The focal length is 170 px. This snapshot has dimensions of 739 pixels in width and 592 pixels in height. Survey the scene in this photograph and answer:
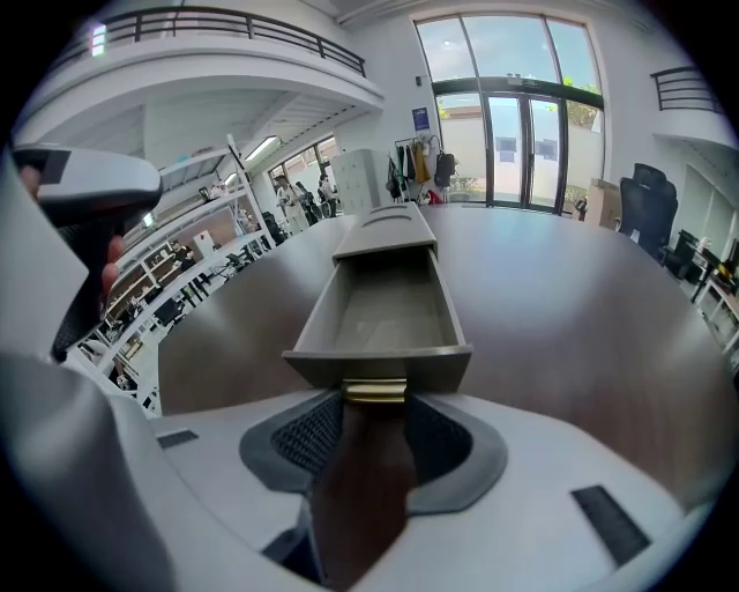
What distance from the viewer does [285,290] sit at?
29.5 centimetres

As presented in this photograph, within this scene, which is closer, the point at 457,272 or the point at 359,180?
the point at 457,272

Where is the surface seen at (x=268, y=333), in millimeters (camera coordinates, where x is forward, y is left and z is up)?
(215, 144, -51)

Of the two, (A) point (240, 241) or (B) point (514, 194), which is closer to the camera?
(A) point (240, 241)

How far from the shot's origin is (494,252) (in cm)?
24.3

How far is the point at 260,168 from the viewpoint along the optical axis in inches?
173.02

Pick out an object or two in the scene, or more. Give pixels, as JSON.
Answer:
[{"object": "small brass handle", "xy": [377, 392]}]

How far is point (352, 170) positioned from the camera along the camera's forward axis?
338.1 cm

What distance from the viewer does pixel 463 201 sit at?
3.492m

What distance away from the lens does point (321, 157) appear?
399.0 centimetres

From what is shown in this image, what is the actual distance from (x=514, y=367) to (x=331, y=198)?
532.6 centimetres

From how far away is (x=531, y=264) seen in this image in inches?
8.00

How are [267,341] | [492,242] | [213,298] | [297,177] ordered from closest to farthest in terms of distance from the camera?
[267,341]
[492,242]
[213,298]
[297,177]

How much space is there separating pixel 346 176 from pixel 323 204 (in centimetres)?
123.7

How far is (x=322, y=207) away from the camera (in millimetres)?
4562

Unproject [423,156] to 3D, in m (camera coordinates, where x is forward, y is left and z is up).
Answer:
(2.704, -0.960, 2.674)

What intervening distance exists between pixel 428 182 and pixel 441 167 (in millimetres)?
422

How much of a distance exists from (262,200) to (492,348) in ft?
23.865
